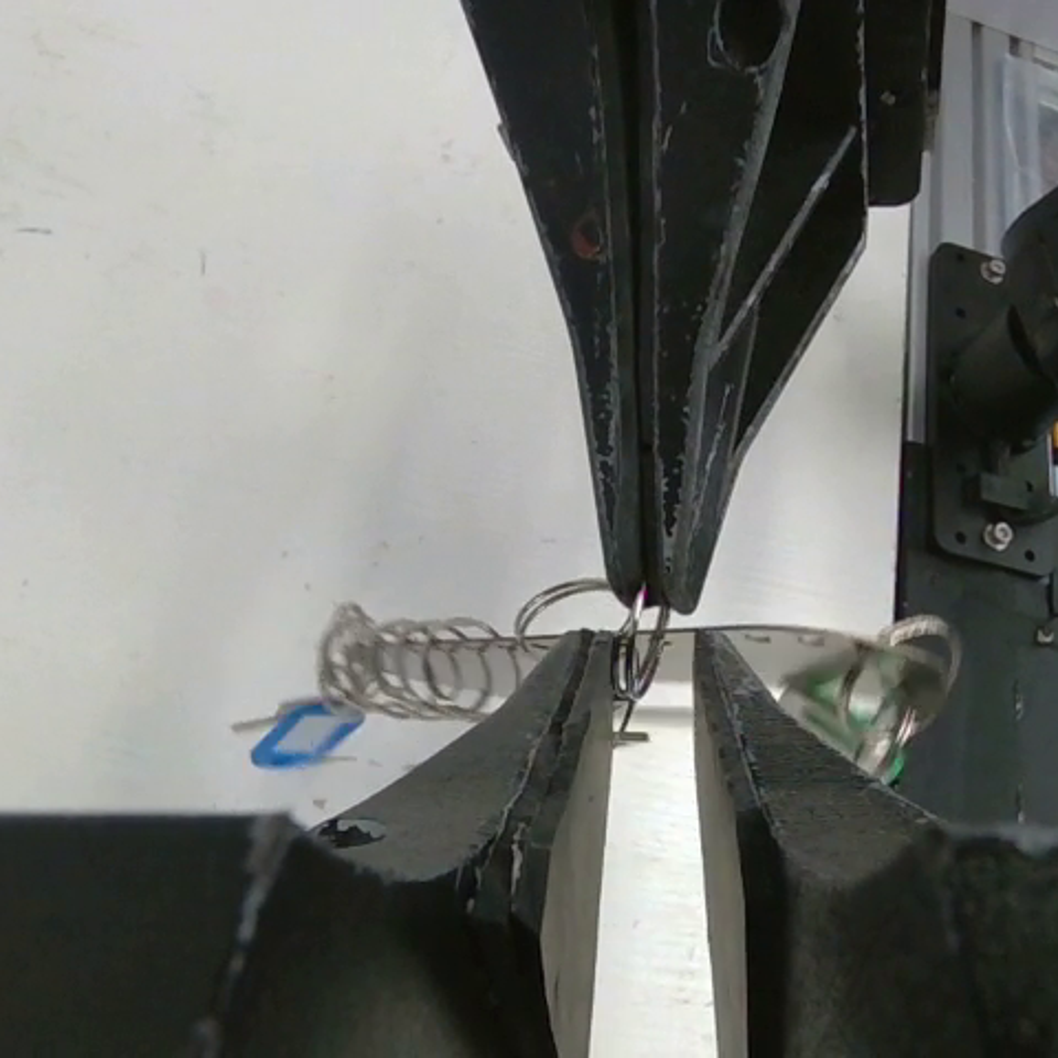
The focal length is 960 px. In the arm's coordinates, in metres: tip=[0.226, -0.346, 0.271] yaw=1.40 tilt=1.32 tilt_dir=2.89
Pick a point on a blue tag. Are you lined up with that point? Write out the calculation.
Blue tag: at (320, 721)
Going straight down, the gripper lands at: (478, 843)
Error right in the picture ≈ -0.063 m
Error up in the picture ≈ 0.043 m
Picture right, in the arm's axes = (cos(yaw), sin(yaw)) = (cos(1.40), sin(1.40)) = (0.170, 0.985)
Picture up, in the arm's axes = (-sin(yaw), cos(yaw)) = (-0.985, 0.170)
Move = error right × picture right + error up × picture up = -0.063 × (0.170, 0.985) + 0.043 × (-0.985, 0.170) = (-0.053, -0.055) m
New position = tip + move = (0.226, -0.346) + (-0.053, -0.055) = (0.173, -0.401) m
Length of the move = √((-0.053)² + (-0.055)²) = 0.076 m
Lined up (within 0.02 m)? 0.076 ≥ 0.02, so no
